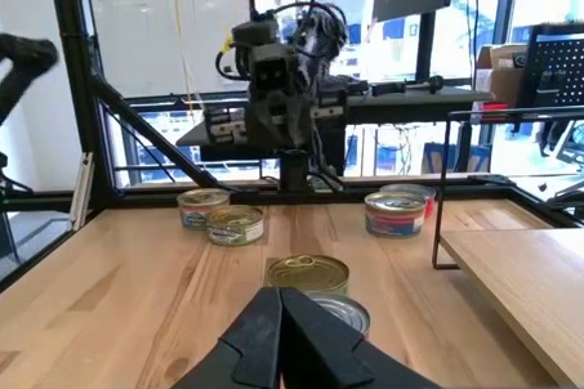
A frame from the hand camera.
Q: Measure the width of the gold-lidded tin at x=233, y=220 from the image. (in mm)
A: roughly 80 millimeters
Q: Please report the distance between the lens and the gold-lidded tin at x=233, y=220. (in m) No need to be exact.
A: roughly 0.60 meters
